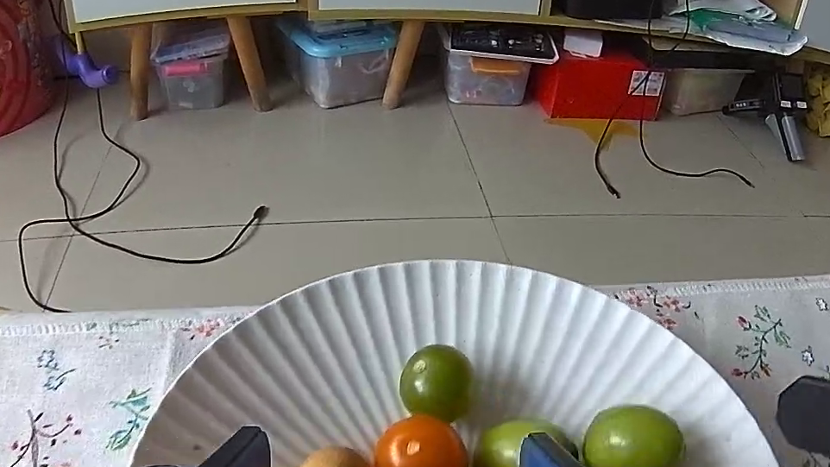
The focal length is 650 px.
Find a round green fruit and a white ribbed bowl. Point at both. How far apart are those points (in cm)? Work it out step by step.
Round green fruit: at (436, 381), depth ≈ 20.7 cm
White ribbed bowl: at (311, 369), depth ≈ 22.2 cm
Offset across the image ≈ 4.3 cm
Depth offset = 22.2 - 20.7 = 1.5 cm
Distance = sqrt(offset across the image^2 + depth offset^2) = sqrt(4.3^2 + 1.5^2) = 4.6 cm
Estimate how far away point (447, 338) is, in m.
0.236
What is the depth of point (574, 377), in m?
0.227
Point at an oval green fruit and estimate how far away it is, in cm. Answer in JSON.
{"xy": [627, 438], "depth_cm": 19.0}
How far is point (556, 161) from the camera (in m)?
0.983
